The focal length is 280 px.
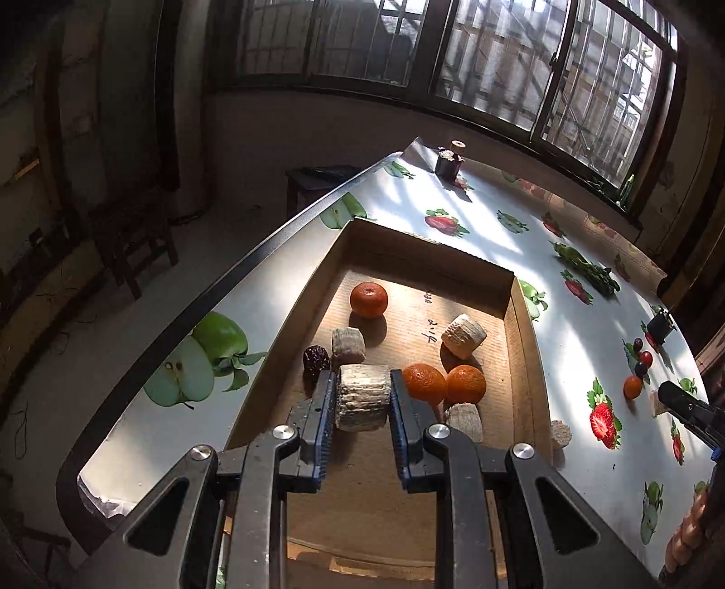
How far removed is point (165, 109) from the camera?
0.953 metres

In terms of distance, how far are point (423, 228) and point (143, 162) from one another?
1.713 metres

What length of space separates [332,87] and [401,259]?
1.407 meters

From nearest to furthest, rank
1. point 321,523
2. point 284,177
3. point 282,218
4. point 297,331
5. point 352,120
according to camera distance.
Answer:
point 321,523 < point 297,331 < point 352,120 < point 284,177 < point 282,218

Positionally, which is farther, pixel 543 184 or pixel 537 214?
pixel 543 184

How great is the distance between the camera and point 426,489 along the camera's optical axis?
2.64 inches

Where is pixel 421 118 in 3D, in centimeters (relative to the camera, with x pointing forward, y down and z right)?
(105.5, -85.8, 27.5)

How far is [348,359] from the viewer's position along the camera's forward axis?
0.196 metres

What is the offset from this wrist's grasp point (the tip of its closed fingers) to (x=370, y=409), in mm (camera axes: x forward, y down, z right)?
(-19, 9, 4)

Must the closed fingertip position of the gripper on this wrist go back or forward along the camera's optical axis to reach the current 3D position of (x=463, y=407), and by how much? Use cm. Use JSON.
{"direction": "forward", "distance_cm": 4.3}

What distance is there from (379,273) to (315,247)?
0.073 metres

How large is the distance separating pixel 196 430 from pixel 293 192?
1175mm

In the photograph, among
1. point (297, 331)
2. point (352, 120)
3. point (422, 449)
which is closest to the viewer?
point (422, 449)

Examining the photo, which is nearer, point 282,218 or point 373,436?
point 373,436

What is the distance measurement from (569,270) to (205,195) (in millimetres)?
2001

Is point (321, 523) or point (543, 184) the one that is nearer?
point (321, 523)

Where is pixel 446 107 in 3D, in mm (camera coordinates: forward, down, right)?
(1066, -969, 414)

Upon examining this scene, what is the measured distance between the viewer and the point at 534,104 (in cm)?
88.7

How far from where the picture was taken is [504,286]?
11.54 inches

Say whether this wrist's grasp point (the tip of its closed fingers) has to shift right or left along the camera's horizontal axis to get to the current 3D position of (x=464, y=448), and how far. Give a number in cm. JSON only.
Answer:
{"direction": "right", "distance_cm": 3.1}

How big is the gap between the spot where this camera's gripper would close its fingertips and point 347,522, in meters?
0.099

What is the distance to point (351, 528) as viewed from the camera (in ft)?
0.426

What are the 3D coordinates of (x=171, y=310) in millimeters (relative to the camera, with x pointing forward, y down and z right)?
(1059, 25, -869)

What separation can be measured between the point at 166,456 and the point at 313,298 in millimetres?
170

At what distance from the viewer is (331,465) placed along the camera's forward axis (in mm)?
157

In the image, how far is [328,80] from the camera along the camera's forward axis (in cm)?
113.8

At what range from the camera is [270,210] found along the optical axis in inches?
66.54
